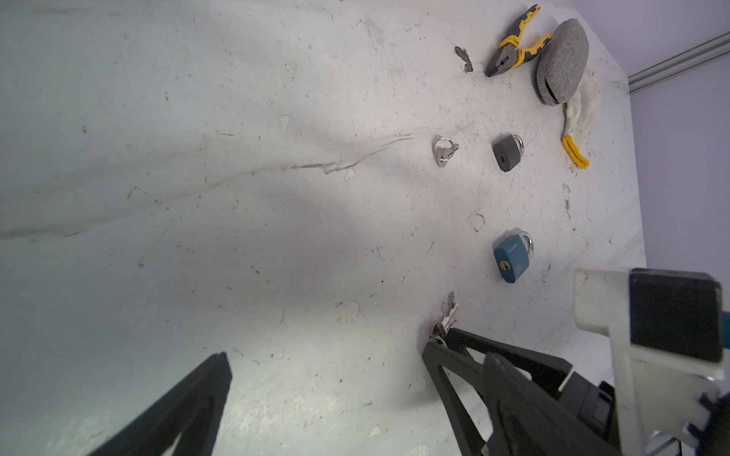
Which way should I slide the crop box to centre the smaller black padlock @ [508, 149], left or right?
right
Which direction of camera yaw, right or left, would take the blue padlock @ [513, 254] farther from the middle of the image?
left
